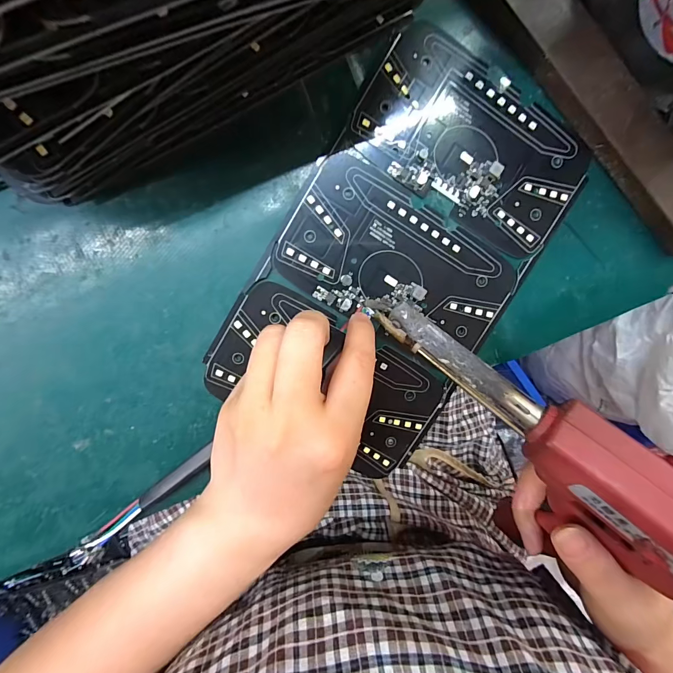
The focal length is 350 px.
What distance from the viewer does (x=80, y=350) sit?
0.21m

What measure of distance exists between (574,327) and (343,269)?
0.495 feet

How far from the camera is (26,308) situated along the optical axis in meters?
0.20

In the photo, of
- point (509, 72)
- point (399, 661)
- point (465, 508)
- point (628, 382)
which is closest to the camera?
point (399, 661)

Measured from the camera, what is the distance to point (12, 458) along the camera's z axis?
214 mm

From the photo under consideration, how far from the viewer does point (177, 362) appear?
8.15 inches

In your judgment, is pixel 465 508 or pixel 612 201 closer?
pixel 612 201

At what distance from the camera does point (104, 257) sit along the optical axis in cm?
19.6

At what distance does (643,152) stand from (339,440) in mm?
221

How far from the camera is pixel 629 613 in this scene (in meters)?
0.16

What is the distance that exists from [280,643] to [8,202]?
0.26m

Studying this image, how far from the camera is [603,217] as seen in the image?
0.20 metres

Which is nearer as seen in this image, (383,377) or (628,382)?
(383,377)

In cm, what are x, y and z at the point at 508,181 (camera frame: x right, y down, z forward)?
(9.9, -8.9, 19.5)

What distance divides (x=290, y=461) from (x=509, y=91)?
0.22 meters

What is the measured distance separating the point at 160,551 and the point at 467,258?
0.23 meters

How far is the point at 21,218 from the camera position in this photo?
0.624ft

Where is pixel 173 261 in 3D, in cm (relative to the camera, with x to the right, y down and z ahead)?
(-9.0, -4.2, 19.7)

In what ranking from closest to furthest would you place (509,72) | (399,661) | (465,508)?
(399,661) → (509,72) → (465,508)

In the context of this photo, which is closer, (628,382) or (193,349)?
(193,349)

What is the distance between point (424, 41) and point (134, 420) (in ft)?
0.87

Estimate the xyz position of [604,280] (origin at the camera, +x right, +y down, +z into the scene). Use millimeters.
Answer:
(165, -35, 210)

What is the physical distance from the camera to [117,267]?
0.646 ft
